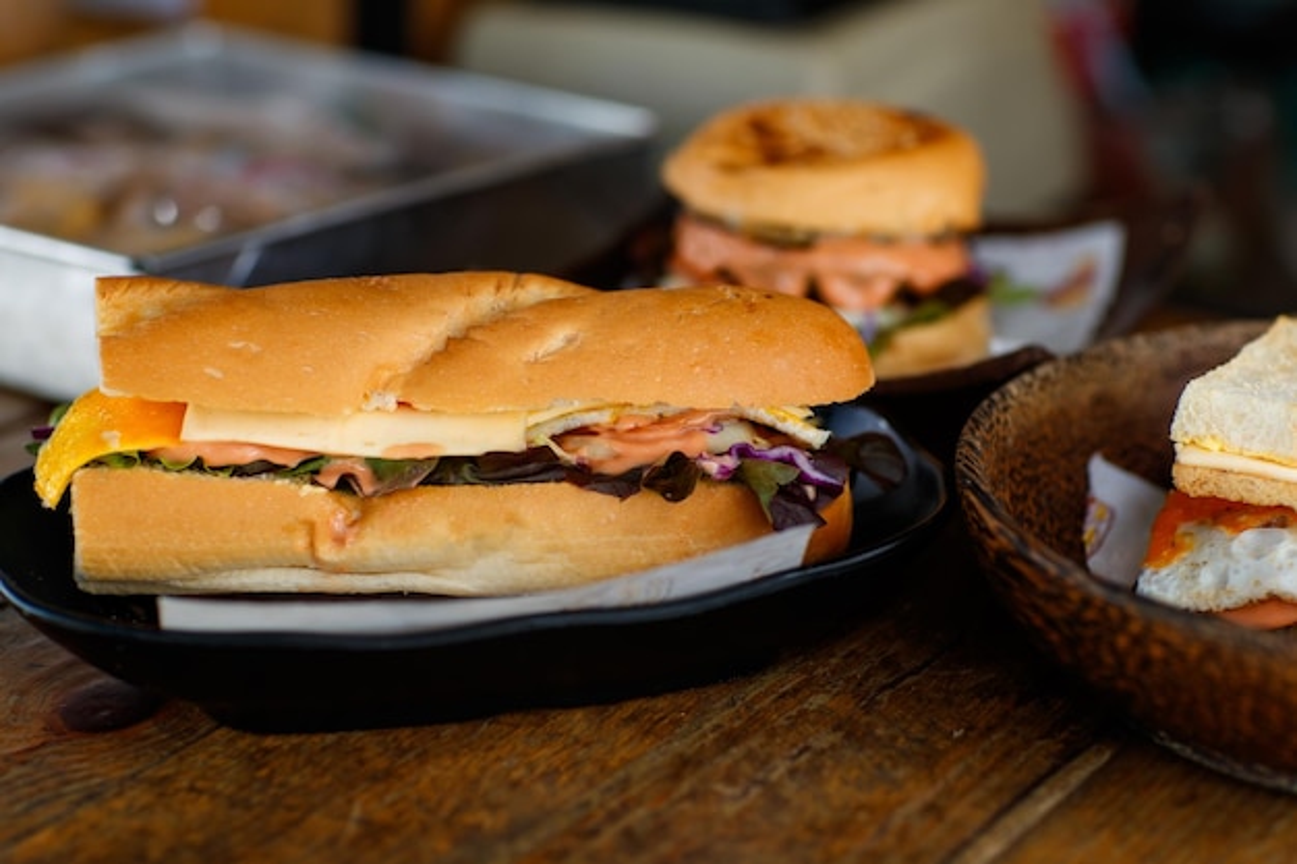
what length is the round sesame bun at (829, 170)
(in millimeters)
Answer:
94 mm or so.
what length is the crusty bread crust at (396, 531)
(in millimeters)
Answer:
170 mm or so.
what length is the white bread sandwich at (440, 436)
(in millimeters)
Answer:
183 mm or so.
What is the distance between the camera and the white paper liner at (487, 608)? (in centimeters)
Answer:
About 51 cm.
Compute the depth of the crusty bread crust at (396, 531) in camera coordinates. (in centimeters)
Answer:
Around 53 cm.
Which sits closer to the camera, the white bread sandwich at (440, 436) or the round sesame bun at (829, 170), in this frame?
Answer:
Going with the white bread sandwich.
